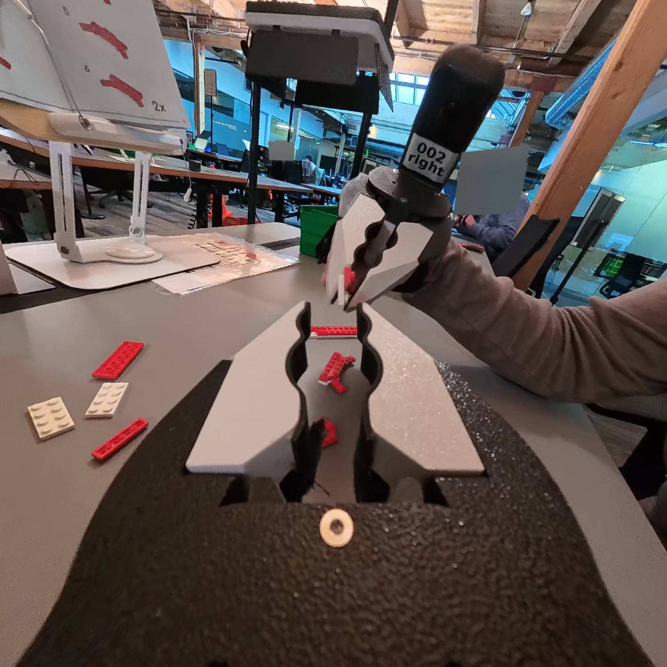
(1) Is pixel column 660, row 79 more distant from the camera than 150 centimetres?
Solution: yes
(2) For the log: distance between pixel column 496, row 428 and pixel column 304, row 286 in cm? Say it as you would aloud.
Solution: forty-four centimetres
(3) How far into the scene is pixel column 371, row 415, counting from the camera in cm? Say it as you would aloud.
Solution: eight centimetres
